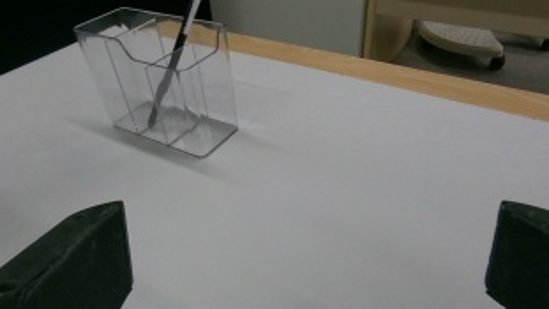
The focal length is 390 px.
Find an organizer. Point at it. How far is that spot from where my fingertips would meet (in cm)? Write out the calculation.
Where the fingertips would meet: at (303, 212), depth ≈ 11.2 cm
Organizer: at (200, 112), depth ≈ 32.3 cm
Forward = object depth - fingertip depth = 32.3 - 11.2 = 21.1 cm
Right of the fingertips ≈ -7.0 cm
Down from the fingertips ≈ -7.2 cm
Distance = sqrt(forward^2 + right^2 + down^2) = sqrt(21.1^2 + (-7.0)^2 + (-7.2)^2) = 23.4 cm
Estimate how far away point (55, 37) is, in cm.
115.0
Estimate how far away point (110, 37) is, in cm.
31.0
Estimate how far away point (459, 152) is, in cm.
33.4
